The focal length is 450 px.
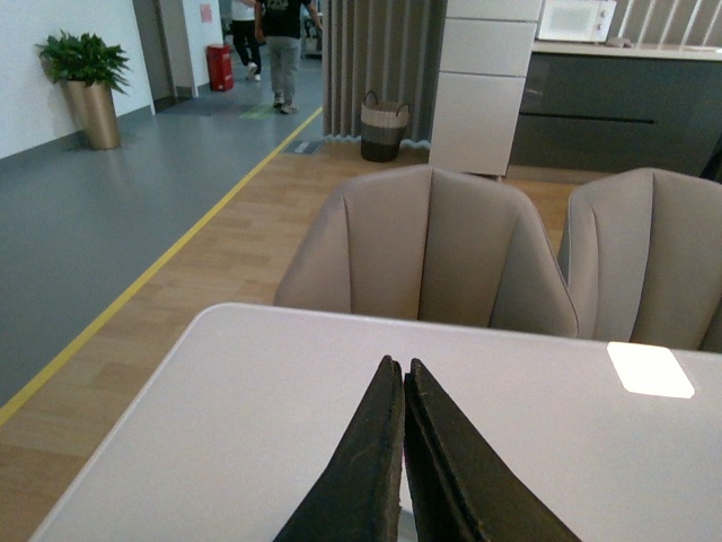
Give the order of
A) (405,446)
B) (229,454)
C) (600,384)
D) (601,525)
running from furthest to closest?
(600,384)
(229,454)
(601,525)
(405,446)

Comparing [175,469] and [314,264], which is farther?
[314,264]

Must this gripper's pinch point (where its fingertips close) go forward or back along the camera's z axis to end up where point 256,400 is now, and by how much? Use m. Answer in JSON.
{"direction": "forward", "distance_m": 0.461}

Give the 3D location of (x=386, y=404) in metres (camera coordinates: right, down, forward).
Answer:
(0.005, 0.023, 0.081)

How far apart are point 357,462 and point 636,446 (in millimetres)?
573

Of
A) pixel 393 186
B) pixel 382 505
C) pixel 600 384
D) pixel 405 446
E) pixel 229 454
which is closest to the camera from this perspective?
pixel 382 505

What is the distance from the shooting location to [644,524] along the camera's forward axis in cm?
43.5

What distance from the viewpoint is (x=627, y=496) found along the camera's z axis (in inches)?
18.11

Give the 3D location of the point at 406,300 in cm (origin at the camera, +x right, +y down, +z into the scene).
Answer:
(8.3, 4.2, 81.6)

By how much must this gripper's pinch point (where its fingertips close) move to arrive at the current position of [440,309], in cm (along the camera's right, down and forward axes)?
(13.6, 3.7, 71.5)

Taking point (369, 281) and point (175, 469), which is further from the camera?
point (369, 281)

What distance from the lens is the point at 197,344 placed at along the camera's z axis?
2.135 ft

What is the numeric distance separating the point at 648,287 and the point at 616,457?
39.8cm

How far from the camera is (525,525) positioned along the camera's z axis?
0.058 metres

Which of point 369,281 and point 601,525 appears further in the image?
point 369,281

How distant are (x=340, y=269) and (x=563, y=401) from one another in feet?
1.288

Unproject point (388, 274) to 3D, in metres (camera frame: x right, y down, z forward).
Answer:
(0.049, -0.005, 0.788)

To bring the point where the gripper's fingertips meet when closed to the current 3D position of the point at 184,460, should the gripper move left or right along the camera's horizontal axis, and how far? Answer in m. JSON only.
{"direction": "left", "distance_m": 0.200}

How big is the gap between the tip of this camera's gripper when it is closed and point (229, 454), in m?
0.454

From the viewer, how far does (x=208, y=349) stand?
0.642 metres

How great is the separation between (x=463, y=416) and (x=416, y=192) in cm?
68.7

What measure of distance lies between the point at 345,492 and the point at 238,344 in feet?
2.040

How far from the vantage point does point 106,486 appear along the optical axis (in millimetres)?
457

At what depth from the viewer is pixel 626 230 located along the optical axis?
0.752 meters

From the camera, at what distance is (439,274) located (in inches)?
30.98

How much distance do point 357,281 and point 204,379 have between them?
0.309 meters

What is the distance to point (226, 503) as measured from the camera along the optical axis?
443mm
